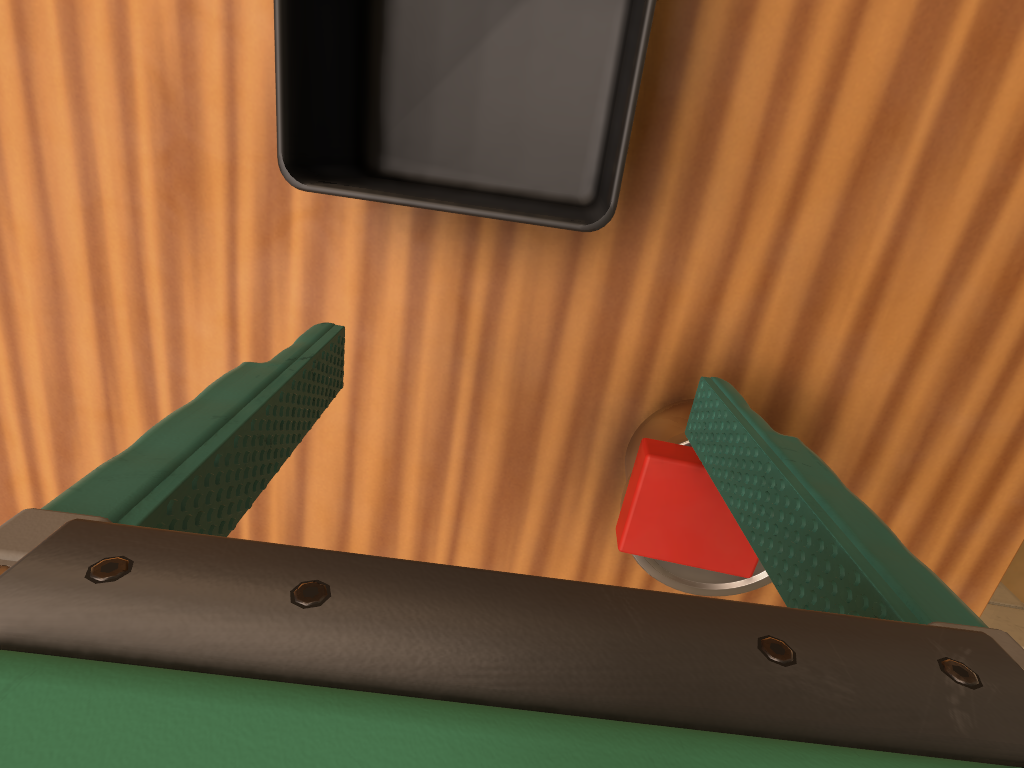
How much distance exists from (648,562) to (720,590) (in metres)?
0.038

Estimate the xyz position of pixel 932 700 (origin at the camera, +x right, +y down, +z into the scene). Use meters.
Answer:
(0.050, 0.038, 0.068)

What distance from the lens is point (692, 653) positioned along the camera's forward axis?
6.9 centimetres

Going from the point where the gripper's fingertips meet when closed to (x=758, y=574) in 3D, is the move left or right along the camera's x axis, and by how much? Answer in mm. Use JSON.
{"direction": "right", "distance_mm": 114}

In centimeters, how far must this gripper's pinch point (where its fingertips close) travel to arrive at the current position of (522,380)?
9.7

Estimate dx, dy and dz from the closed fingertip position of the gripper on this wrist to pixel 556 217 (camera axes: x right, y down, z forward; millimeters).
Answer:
(13, -59, -5)

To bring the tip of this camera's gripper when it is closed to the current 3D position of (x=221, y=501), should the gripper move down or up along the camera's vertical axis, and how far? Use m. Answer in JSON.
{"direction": "down", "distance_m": 0.026}

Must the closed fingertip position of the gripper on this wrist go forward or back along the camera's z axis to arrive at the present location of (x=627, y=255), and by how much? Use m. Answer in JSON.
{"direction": "forward", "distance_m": 0.068}

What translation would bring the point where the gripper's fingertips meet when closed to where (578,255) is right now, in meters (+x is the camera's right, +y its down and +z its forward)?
(0.030, -0.062, 0.070)

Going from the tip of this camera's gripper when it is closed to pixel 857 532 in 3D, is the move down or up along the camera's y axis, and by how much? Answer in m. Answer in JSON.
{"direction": "down", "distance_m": 0.033}

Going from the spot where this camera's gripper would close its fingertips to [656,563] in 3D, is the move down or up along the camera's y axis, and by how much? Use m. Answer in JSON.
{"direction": "down", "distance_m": 0.088}

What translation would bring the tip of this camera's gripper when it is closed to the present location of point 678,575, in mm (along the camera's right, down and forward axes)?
(78, 94, 67)

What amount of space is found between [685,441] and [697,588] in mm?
80

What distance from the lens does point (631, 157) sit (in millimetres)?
260

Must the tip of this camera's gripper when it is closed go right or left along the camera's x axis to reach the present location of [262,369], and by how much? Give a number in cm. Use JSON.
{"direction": "left", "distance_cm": 7.1}

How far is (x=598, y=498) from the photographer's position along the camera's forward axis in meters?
0.327

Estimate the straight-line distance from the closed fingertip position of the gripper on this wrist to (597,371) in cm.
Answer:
10.0

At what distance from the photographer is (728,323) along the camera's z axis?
0.929 feet

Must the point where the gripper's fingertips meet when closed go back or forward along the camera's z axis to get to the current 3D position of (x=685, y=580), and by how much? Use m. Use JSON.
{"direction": "forward", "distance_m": 0.067}
